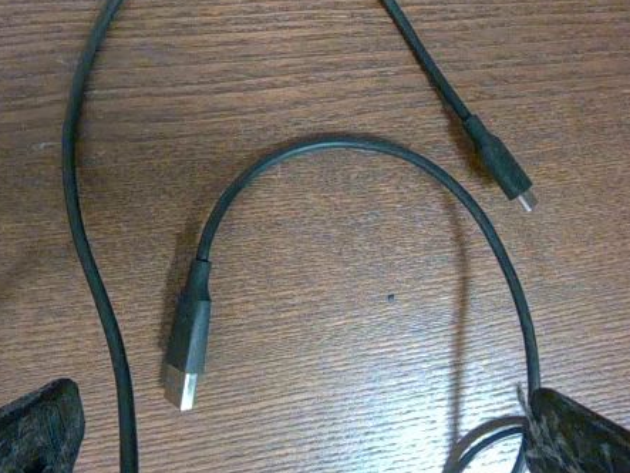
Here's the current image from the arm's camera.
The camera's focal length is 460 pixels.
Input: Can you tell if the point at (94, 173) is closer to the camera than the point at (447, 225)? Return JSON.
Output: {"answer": true}
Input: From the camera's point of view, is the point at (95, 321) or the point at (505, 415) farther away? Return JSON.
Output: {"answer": "point at (505, 415)"}
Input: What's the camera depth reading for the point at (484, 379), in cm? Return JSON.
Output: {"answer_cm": 18.7}
